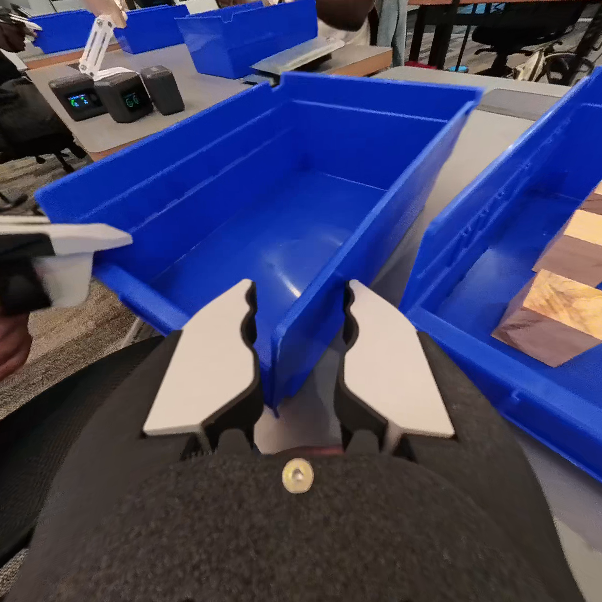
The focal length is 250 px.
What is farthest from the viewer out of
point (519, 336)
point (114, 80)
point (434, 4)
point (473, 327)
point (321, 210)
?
point (434, 4)

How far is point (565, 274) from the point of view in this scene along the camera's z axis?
0.20 meters

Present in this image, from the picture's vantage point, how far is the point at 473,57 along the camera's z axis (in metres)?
2.86

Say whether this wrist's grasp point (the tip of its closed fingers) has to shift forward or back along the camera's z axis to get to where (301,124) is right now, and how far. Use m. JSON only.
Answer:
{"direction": "forward", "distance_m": 0.168}

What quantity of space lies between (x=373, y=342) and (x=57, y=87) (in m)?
0.75

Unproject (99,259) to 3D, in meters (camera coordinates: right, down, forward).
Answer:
(-0.158, -0.033, 0.199)

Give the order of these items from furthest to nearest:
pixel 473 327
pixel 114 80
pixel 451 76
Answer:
1. pixel 451 76
2. pixel 114 80
3. pixel 473 327

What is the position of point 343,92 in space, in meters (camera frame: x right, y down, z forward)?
(0.045, -0.217, 0.263)

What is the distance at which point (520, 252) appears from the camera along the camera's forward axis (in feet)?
0.76

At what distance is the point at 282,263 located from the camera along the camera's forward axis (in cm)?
25.0

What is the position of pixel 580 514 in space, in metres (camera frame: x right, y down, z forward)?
(0.139, 0.106, 0.126)

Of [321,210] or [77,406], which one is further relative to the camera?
[321,210]

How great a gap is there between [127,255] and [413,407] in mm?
249

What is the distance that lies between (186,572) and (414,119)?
1.049 ft

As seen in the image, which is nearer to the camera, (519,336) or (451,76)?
(519,336)

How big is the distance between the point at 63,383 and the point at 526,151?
0.39 meters

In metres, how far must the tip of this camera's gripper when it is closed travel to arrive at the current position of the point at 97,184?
0.18

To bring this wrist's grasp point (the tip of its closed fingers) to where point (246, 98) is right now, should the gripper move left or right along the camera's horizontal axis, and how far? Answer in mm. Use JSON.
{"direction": "left", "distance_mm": 55}

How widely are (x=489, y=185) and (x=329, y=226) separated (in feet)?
0.50

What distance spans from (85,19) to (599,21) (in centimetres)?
238.6

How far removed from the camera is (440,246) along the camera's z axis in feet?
0.43

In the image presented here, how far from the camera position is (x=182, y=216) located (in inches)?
9.81

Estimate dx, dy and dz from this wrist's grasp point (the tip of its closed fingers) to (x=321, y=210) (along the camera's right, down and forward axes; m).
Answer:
(0.025, -0.096, 0.151)

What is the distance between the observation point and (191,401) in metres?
0.07

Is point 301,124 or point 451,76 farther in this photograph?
point 451,76

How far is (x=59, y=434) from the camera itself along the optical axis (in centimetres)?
18.2

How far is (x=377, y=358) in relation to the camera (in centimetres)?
8.1
